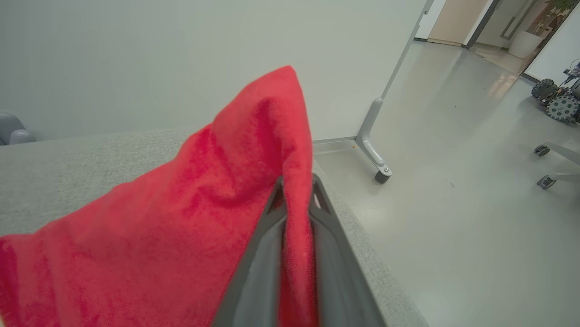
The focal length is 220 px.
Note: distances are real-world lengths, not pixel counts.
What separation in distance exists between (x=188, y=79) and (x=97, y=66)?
14.9 centimetres

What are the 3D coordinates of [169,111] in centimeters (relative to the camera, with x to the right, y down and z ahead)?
(-25.8, -10.9, 47.8)

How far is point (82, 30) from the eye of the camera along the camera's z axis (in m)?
0.339

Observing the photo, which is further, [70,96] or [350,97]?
[350,97]

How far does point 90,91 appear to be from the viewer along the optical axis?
39.9cm

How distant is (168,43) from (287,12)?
0.761 ft

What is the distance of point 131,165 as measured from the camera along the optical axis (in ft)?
0.688

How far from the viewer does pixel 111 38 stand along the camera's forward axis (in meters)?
0.360

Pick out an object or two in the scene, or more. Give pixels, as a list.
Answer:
- pale floor [452, 227]
- garment [181, 218]

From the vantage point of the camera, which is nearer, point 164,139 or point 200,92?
point 164,139

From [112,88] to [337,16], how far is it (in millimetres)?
472

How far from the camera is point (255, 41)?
0.449 metres

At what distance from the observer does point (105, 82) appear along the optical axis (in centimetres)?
39.9

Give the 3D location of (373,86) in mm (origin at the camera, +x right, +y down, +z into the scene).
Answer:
(246, -221, 648)

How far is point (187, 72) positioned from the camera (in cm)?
44.2

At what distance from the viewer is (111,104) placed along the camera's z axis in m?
0.427

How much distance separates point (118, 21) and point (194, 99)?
0.177 m
